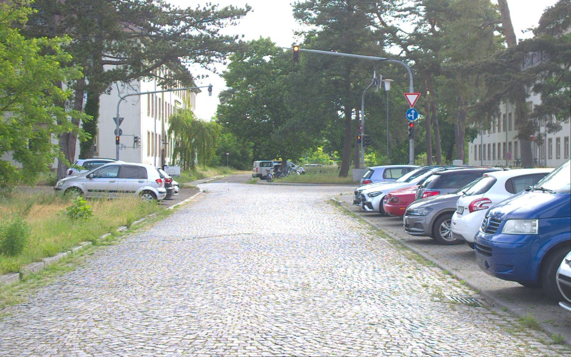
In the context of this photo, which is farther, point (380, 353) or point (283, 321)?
point (283, 321)

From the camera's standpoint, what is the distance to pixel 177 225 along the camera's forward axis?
24440 mm

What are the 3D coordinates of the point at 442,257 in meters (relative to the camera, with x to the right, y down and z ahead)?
(2.69, 1.39, 17.23)

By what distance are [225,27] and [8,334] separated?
153 ft

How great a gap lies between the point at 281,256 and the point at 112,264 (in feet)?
8.89

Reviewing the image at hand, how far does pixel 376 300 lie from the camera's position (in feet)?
38.7

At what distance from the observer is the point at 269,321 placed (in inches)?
385

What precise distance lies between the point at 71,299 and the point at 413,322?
13.5 ft

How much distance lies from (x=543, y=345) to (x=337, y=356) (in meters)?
2.22

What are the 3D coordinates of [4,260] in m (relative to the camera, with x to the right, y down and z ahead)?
(-3.65, 1.12, 13.34)

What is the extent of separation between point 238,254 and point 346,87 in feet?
204

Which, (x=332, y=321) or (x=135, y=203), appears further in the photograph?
(x=135, y=203)

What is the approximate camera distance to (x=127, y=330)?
30.3 ft

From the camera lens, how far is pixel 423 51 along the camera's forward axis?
2754 inches

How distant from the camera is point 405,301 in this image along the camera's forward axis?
11821mm

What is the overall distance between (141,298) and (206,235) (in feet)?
31.2

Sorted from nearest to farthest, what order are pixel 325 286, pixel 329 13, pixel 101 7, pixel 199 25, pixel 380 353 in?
pixel 380 353, pixel 325 286, pixel 101 7, pixel 199 25, pixel 329 13

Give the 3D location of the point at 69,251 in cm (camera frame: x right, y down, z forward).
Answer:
(-358, 128, 1707)

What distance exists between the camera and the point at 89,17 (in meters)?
51.9

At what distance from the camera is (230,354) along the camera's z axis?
26.9 ft

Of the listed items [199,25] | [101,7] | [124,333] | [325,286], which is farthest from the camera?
[199,25]

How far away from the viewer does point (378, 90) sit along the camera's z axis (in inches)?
2966

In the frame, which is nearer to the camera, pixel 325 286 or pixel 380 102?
pixel 325 286
